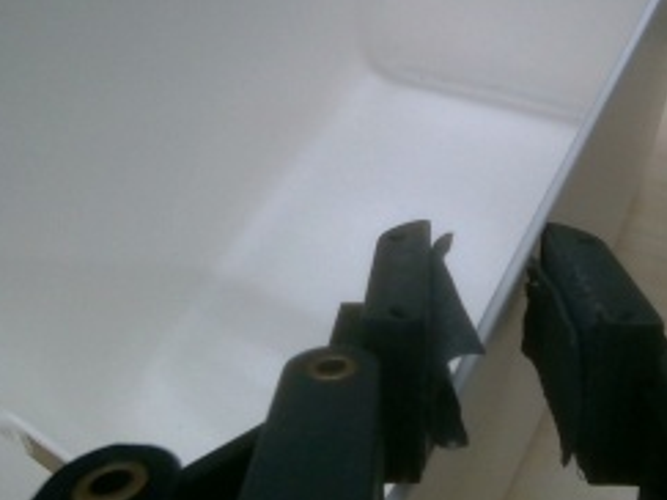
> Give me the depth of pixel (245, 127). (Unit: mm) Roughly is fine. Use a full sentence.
Looking through the camera, pixel (245, 127) is about 290 mm away.
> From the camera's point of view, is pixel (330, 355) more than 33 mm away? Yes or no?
yes
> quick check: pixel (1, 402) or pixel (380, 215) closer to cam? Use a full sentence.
In this photo, of pixel (1, 402) and pixel (380, 215), the one closer to the camera is pixel (1, 402).
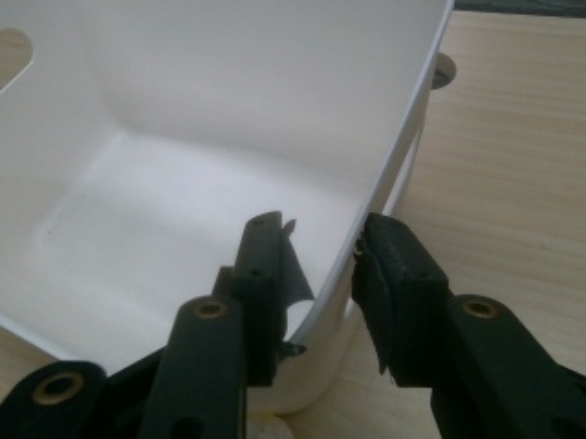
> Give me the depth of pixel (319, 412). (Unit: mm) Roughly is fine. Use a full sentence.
Looking through the camera, pixel (319, 412) is about 210 mm away.
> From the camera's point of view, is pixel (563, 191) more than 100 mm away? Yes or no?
yes
